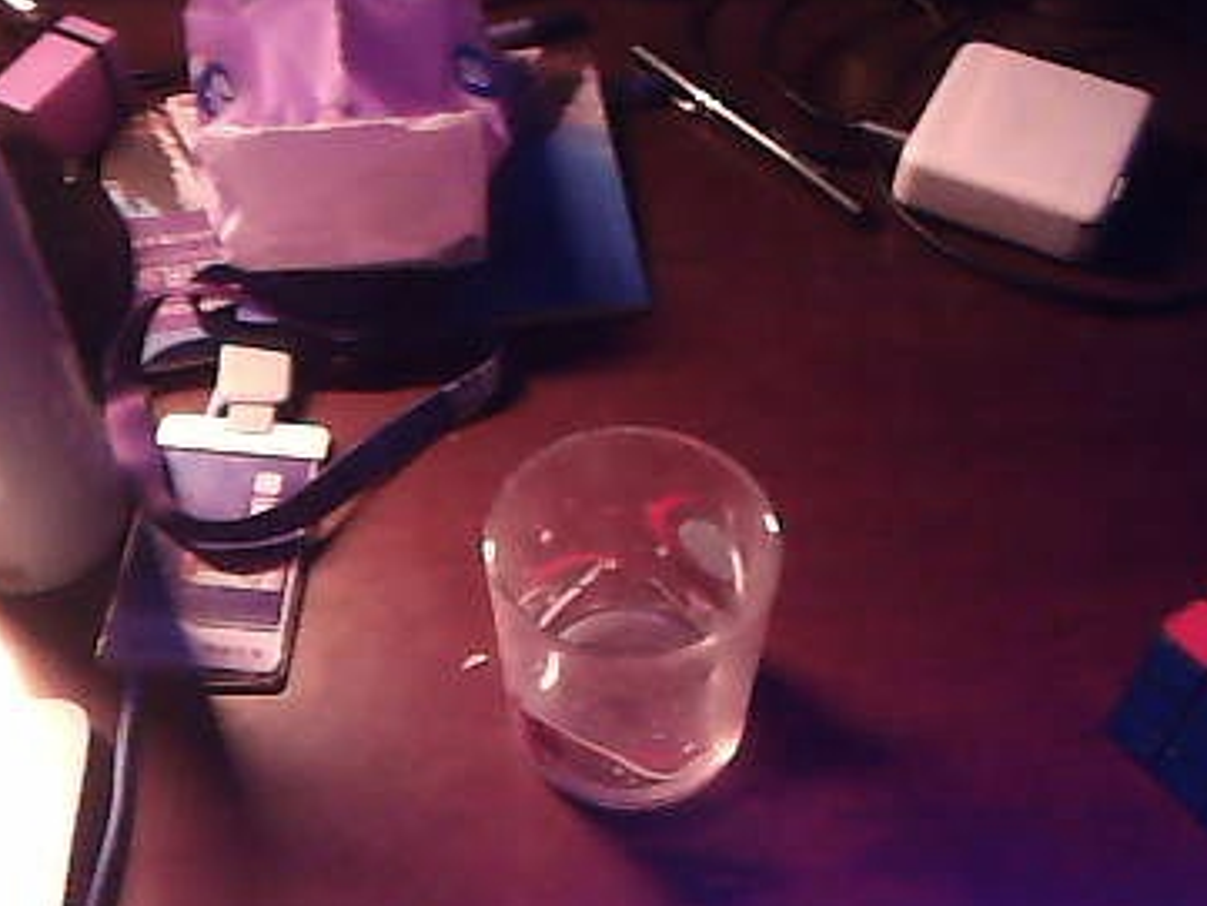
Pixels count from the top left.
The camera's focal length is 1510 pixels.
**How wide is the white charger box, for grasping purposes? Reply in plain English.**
I'd estimate 0.079 m.

